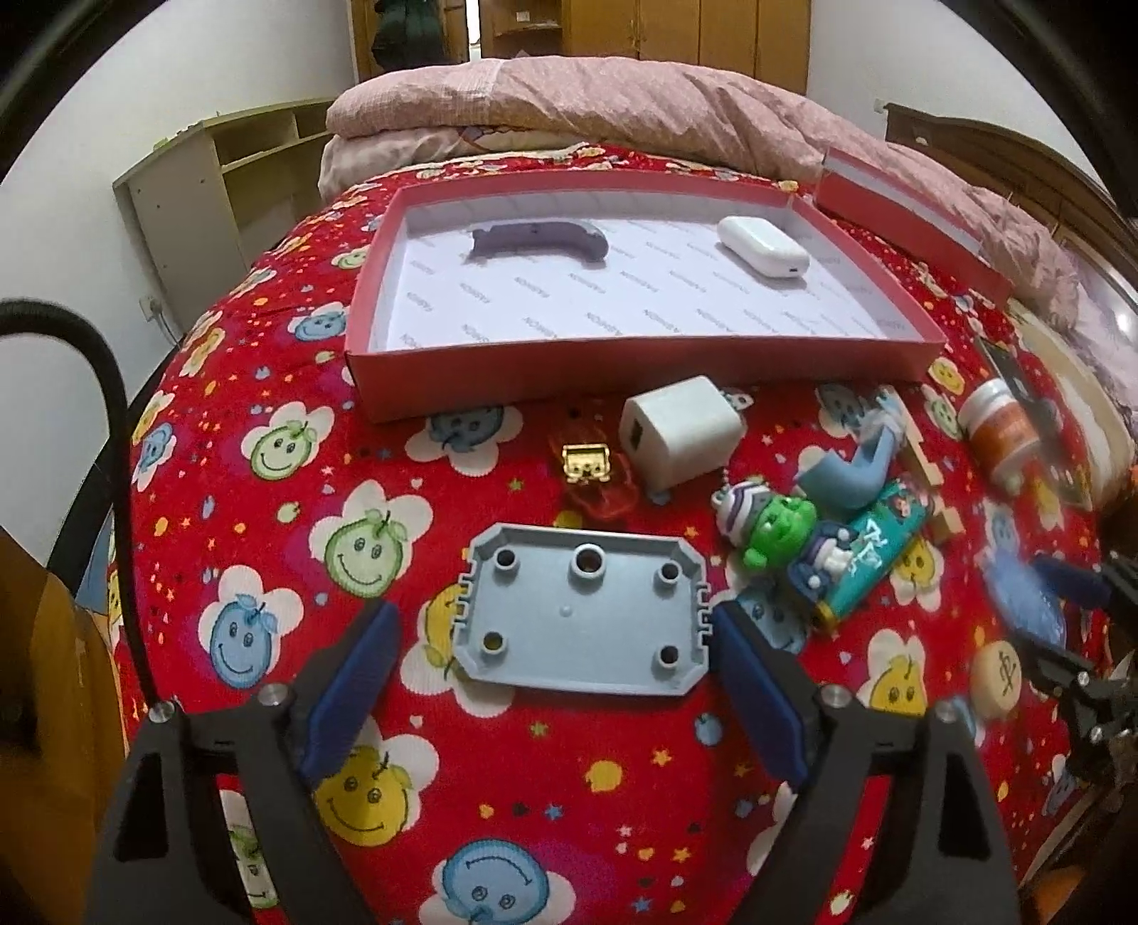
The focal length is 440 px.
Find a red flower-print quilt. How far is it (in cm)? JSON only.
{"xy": [484, 804], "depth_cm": 8.7}
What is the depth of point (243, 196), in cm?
101.2
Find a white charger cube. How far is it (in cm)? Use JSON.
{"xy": [681, 432], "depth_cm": 11.8}
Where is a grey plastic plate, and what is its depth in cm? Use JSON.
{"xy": [587, 611], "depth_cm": 11.1}
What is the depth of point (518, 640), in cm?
10.7
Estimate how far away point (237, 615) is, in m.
0.106
